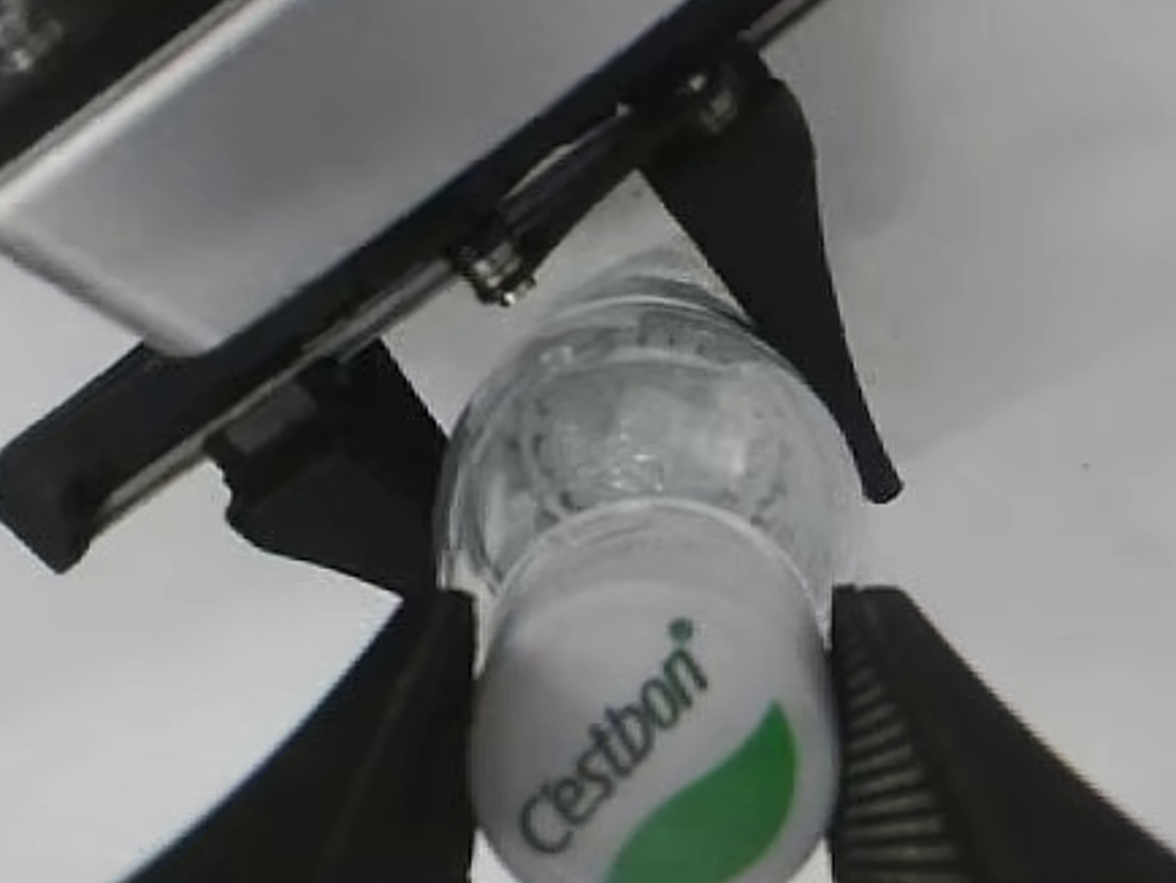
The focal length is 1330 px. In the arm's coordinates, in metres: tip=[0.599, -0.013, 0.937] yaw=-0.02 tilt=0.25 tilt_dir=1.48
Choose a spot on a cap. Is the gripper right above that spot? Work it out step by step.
Cap: at (659, 746)
Where the gripper would land: (658, 692)
Error right in the picture ≈ -0.001 m
Error up in the picture ≈ 0.002 m
Picture right, in the arm's axes = (cos(yaw), sin(yaw)) = (cos(-0.02), sin(-0.02)) = (1.000, -0.020)
Picture up, in the arm's axes = (-sin(yaw), cos(yaw)) = (0.020, 1.000)
Move = error right × picture right + error up × picture up = -0.001 × (1.000, -0.020) + 0.002 × (0.020, 1.000) = (-0.001, 0.002) m
New position = tip + move = (0.599, -0.013) + (-0.001, 0.002) = (0.598, -0.011) m
Length of the move = √((-0.001)² + 0.002²) = 0.002 m
Lined up (within 0.02 m)? 0.002 < 0.02, so yes
